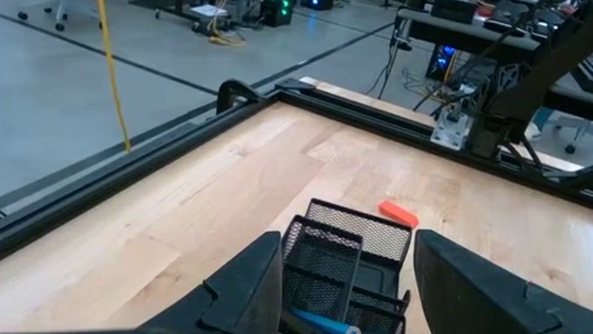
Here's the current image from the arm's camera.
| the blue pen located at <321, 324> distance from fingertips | 124 mm |
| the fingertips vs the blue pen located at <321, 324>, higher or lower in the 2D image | higher |
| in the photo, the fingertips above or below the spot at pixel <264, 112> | below |
